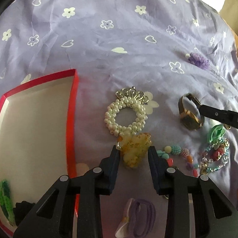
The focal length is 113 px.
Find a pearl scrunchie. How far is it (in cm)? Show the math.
Pixel: (125, 117)
Endpoints: (105, 124), (145, 109)
Size in the image = sqrt((145 - 105)^2 + (124 - 109)^2) = 43 px
Physical size: about 5.8 cm
Distance = focal length * physical size / size in the image = 113 * 5.8 / 43 = 15.2 cm
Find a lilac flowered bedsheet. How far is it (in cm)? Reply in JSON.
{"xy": [120, 60], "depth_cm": 21.0}
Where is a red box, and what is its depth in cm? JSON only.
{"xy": [74, 102], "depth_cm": 14.6}
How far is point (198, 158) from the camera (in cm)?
14.2
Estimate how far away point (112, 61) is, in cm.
20.4
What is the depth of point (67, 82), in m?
0.17
